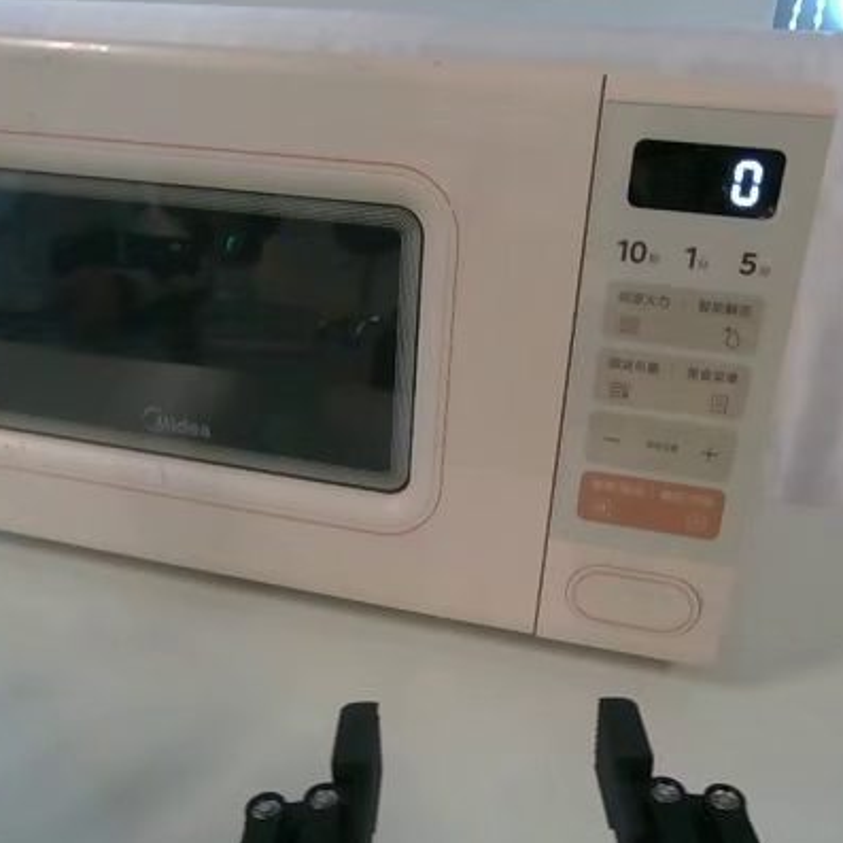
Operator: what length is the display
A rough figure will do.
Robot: About 5 cm
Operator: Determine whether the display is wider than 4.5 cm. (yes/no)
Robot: No
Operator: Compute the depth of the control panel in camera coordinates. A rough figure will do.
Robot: About 32 cm
